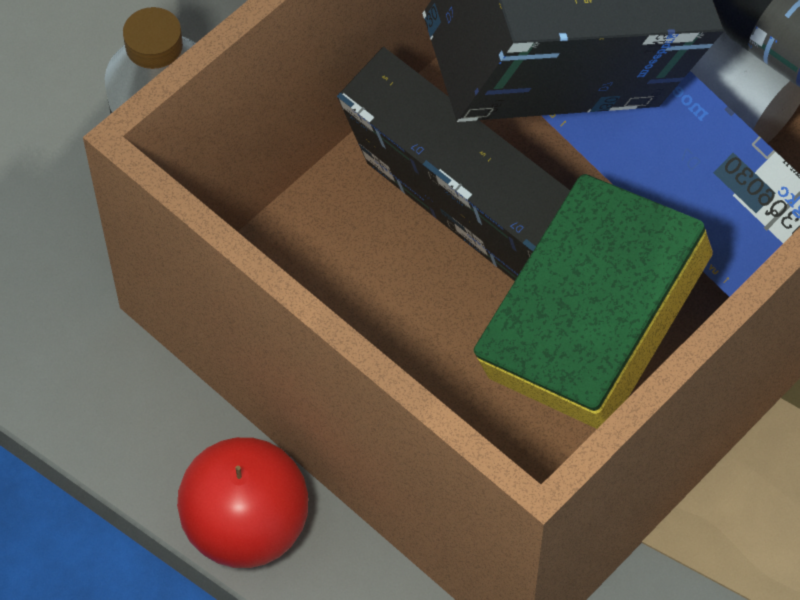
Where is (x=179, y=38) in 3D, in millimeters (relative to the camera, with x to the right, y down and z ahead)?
(-114, -135, 1210)

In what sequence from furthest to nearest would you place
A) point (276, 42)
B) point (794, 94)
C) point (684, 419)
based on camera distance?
1. point (794, 94)
2. point (276, 42)
3. point (684, 419)

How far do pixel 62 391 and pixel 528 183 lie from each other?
27.7cm

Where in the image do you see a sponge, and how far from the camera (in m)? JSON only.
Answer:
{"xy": [594, 300], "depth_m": 1.140}

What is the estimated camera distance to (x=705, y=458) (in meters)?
1.208

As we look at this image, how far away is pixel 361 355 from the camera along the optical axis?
1.080 meters

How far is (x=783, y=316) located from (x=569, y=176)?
0.220 m

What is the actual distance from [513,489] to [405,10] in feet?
1.155

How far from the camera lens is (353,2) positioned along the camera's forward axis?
1240 mm

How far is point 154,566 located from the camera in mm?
2052

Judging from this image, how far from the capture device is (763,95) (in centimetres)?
127.7

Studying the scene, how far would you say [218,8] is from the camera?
4.554 feet

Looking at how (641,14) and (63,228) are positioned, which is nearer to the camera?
(641,14)

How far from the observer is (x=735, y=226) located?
1.220 metres

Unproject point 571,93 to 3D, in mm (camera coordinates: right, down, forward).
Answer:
(85, -103, 1166)

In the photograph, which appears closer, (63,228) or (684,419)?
(684,419)

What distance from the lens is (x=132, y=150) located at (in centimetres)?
113.6

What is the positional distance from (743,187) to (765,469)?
15.0 centimetres
